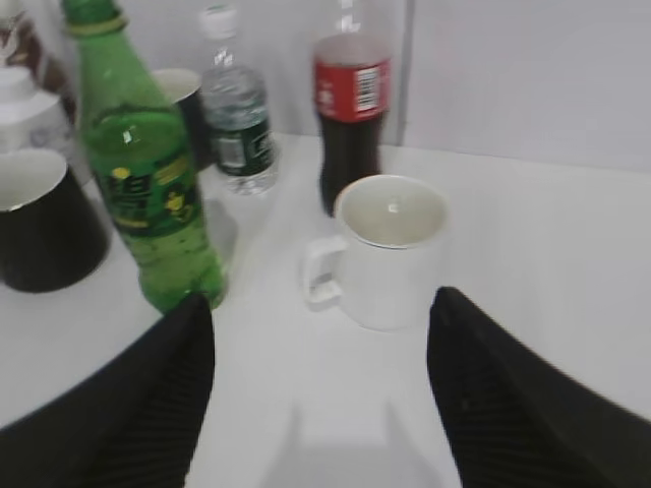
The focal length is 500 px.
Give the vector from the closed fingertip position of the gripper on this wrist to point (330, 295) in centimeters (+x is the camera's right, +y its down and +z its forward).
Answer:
(0.3, 2.6, 24.7)

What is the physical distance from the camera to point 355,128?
0.40 metres

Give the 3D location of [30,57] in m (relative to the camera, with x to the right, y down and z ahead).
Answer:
(-0.294, -0.166, 0.497)

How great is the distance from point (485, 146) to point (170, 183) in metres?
0.35

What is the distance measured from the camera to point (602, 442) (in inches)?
2.47

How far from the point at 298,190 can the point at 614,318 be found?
11.53 inches

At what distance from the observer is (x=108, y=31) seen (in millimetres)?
260

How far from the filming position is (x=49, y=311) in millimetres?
394

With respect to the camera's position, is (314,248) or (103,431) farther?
(314,248)

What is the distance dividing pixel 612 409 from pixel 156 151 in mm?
266

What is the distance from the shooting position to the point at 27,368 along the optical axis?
35.7cm

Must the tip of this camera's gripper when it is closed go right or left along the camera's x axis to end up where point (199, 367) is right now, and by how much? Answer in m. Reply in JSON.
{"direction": "left", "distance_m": 0.026}

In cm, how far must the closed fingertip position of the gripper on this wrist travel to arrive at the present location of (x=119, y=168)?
21.0

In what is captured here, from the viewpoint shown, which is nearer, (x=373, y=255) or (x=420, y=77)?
(x=373, y=255)

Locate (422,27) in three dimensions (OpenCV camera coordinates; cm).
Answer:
(8.8, -18.2, 46.3)

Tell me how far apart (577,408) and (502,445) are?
0.046 ft

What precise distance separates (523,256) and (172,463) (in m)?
0.38

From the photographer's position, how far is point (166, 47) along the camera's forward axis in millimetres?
568

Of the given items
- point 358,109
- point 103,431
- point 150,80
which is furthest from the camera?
point 358,109

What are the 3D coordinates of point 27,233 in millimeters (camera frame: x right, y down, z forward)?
(-223, 6, 375)

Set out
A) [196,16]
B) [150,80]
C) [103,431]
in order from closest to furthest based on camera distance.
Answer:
[103,431] → [150,80] → [196,16]

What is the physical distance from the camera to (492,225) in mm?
449

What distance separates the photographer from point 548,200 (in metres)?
0.47

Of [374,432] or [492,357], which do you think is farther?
[374,432]

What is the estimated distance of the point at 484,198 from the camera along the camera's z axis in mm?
478

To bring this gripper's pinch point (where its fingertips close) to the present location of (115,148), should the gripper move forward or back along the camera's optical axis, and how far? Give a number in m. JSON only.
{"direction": "forward", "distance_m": 0.160}
